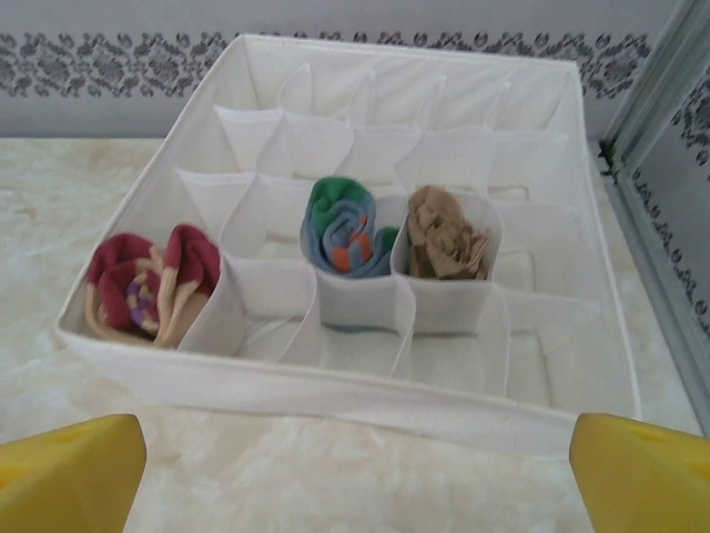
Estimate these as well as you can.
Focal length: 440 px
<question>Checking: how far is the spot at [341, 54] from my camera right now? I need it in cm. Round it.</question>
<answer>41</answer>
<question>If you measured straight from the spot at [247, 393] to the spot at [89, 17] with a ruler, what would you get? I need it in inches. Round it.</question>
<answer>16</answer>
